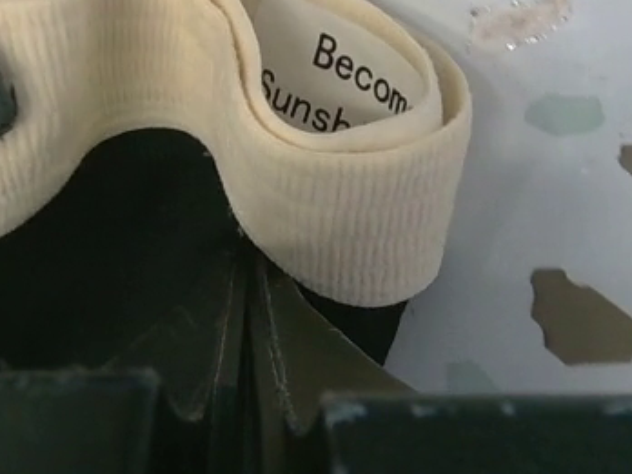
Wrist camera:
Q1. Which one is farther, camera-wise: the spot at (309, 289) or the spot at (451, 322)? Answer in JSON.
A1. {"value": "spot at (451, 322)"}

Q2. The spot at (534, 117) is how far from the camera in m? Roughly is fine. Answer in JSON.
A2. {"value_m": 0.12}

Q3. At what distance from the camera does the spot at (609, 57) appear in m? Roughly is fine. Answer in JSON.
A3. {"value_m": 0.11}

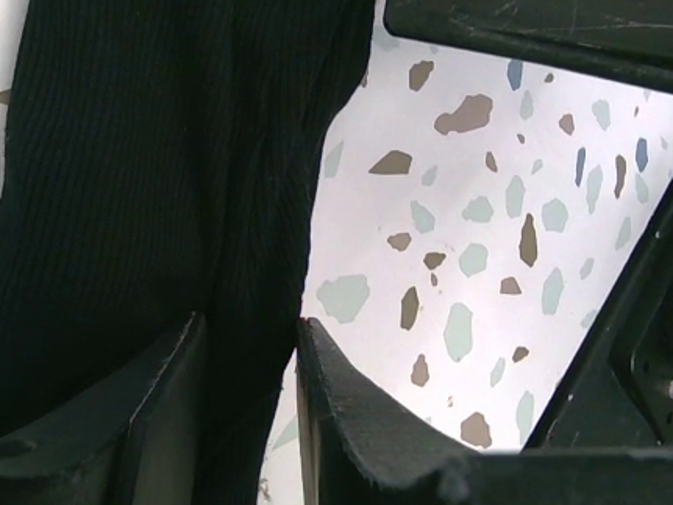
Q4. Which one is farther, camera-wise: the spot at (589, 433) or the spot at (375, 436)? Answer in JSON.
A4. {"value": "spot at (589, 433)"}

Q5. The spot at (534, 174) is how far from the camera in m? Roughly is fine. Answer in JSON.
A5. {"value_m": 0.24}

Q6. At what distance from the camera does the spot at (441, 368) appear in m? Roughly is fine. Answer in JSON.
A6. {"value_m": 0.22}

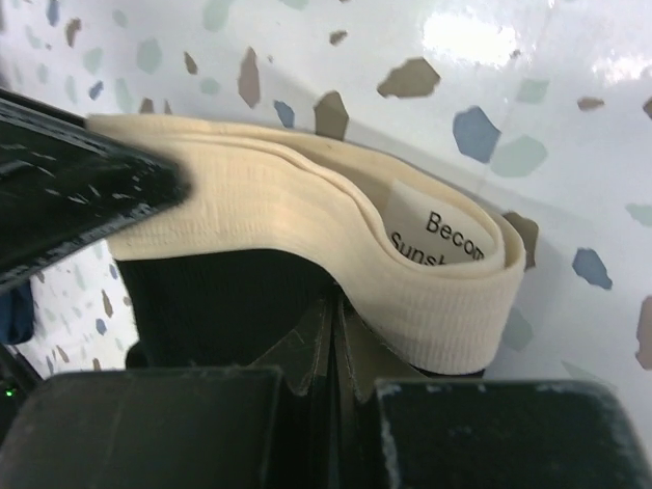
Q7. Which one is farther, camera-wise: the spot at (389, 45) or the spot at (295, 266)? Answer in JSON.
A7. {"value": "spot at (295, 266)"}

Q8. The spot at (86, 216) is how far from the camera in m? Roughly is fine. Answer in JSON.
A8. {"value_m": 0.11}

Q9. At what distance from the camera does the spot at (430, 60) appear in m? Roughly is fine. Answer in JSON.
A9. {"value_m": 0.12}

